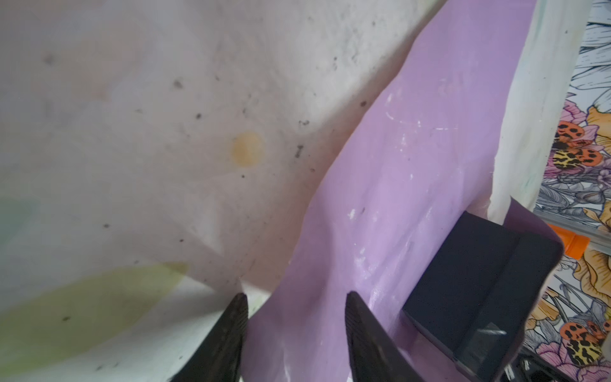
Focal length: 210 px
sideways move to the creased lilac-and-pink paper sheet at (412,167) (centimetres; count left as positive): -7.1
axial distance tip to the creased lilac-and-pink paper sheet at (412,167) (centimetres): 5.8
the creased lilac-and-pink paper sheet at (412,167) vertical misalignment, end effector frame (centimetres; count up as positive): 3.7
